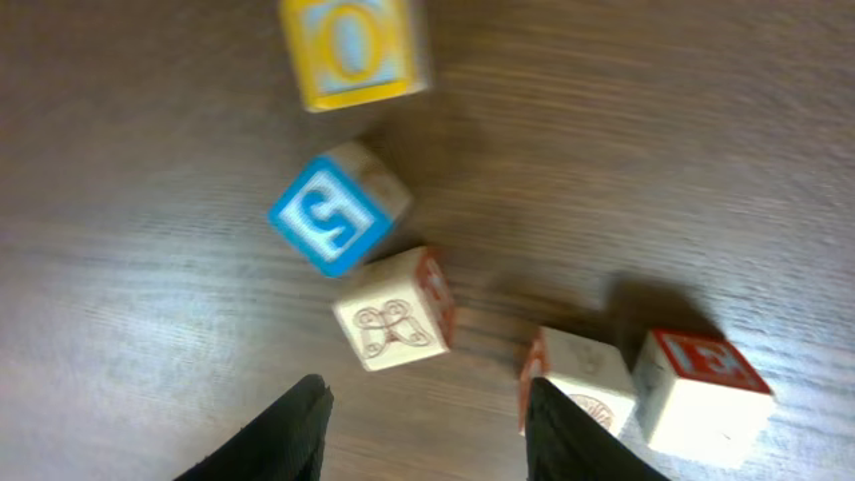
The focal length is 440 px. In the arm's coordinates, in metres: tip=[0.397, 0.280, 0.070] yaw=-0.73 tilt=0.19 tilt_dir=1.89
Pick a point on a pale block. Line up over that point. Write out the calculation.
Pale block: pixel (393, 307)
Where the gripper would land: (457, 264)
Offset right in the image ≈ -0.017 m
Offset up in the image ≈ -0.005 m
Image right, in the arm's axes = (cos(yaw), sin(yaw)) = (cos(-0.73), sin(-0.73)) = (0.745, -0.667)
Image up, in the arm's axes = (-sin(yaw), cos(yaw)) = (0.667, 0.745)
Move = offset right * image right + offset up * image up = -0.017 * (0.745, -0.667) + (-0.005) * (0.667, 0.745) = (-0.016, 0.008) m
Goal = tip + move = (0.397, 0.280) + (-0.016, 0.008) = (0.381, 0.288) m
Length of the move = sqrt((-0.016)^2 + 0.008^2) = 0.018 m
Lined up before moving (within 0.02 m)? 0.018 < 0.02, so yes
